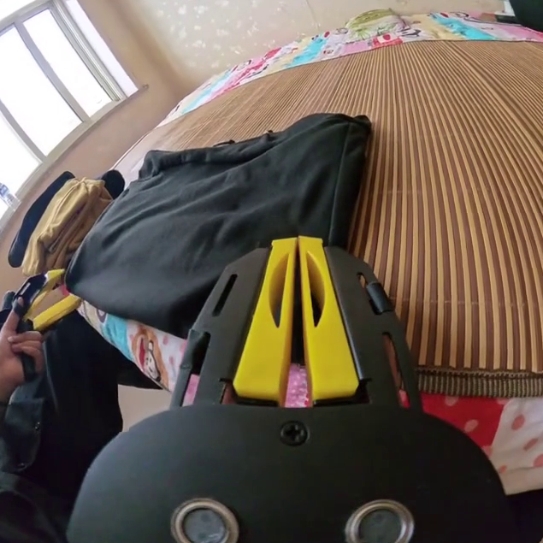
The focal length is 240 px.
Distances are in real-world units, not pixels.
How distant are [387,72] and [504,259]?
0.472m

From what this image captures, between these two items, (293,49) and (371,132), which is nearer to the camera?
(371,132)

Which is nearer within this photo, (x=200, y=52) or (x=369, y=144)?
(x=369, y=144)

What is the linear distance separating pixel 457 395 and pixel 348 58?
32.50 inches

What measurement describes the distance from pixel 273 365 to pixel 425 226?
0.155 meters

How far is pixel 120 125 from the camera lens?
55.92 inches

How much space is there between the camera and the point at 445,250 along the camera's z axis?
5.41 inches

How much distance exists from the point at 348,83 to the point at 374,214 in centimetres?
39.9

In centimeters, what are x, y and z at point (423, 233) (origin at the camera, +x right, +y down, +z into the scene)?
(11.1, -2.7, 15.1)

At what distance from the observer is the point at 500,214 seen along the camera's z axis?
126 mm

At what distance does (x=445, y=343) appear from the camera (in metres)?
0.110

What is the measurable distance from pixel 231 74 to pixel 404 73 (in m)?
1.268

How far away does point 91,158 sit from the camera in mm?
1318

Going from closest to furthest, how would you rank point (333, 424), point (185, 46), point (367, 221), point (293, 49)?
point (333, 424)
point (367, 221)
point (293, 49)
point (185, 46)

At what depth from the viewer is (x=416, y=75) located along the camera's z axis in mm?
296

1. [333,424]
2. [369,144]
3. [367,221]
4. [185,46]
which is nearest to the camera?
[333,424]

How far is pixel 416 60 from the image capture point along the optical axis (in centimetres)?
33.5

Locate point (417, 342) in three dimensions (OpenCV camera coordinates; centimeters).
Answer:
(8.2, 4.2, 11.8)

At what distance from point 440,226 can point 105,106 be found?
235.7 cm

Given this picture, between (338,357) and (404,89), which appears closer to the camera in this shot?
(338,357)

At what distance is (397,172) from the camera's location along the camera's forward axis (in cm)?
19.5

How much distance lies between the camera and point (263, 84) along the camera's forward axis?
2.114 ft

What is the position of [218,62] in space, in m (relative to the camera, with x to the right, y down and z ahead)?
(-0.438, -1.539, 1.354)
